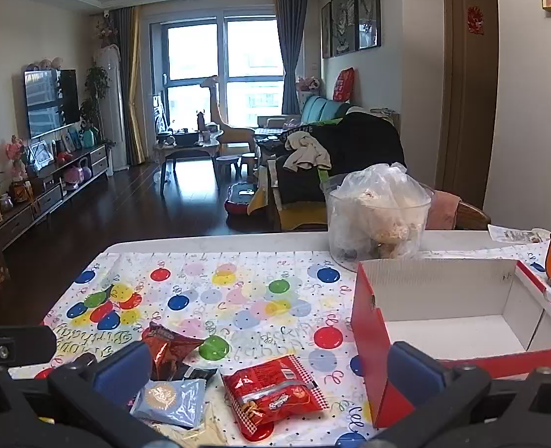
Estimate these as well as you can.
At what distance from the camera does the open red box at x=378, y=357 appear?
Looks like 38.1 centimeters.

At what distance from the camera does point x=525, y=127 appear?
Looks like 105.7 centimeters.

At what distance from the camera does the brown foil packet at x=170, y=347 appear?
Looks like 44.5 centimeters.

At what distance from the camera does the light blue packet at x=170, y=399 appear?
Looks like 36.5 centimeters.

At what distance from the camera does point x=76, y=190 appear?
Looks like 344.6 centimeters.

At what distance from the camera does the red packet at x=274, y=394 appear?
Looks like 37.7 centimeters.

